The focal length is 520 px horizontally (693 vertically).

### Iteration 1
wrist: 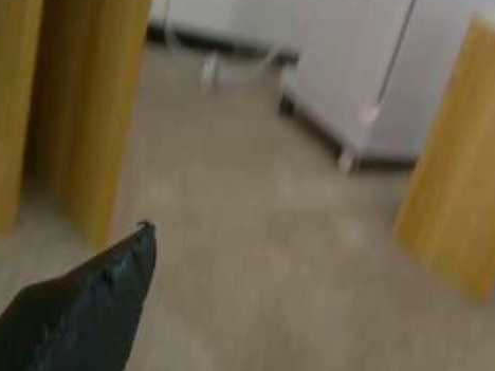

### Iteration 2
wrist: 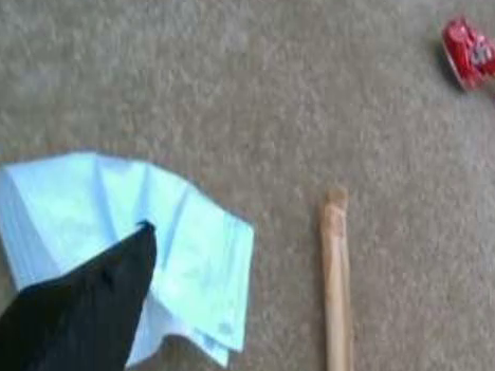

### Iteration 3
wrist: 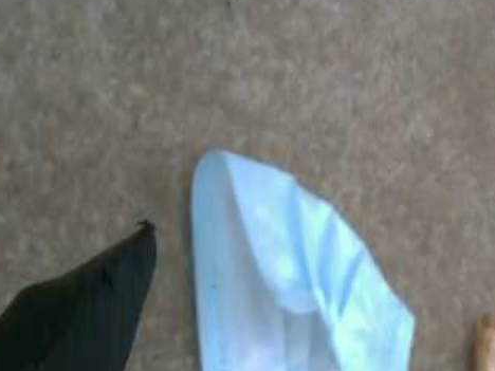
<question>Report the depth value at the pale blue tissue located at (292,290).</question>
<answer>Around 21.1 centimeters.</answer>
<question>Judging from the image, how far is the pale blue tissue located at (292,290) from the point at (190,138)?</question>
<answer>Around 9.0 centimeters, point to point.</answer>
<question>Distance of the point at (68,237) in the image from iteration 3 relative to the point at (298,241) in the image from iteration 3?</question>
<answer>Estimated: 9.7 centimeters.</answer>
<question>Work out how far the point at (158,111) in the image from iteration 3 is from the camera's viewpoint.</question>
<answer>Looks like 26.9 centimeters.</answer>
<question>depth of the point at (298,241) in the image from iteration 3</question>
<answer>Roughly 23.5 centimeters.</answer>
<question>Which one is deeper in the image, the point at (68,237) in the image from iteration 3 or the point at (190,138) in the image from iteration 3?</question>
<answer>It would be the point at (190,138) in the image from iteration 3.</answer>
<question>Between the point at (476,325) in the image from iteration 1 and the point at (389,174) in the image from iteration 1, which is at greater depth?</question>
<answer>Looks like the point at (389,174) in the image from iteration 1.</answer>
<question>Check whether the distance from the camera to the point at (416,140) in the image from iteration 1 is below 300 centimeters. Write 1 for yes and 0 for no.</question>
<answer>1</answer>
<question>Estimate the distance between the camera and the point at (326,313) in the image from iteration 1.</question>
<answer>83.2 centimeters or so.</answer>
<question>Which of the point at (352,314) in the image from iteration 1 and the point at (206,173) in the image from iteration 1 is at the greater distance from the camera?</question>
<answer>My answer is the point at (206,173) in the image from iteration 1.</answer>
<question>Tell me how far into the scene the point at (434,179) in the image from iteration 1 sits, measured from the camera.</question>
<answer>Looks like 110.5 centimeters.</answer>
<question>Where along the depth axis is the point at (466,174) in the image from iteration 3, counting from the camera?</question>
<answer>It's about 37.3 centimeters away.</answer>
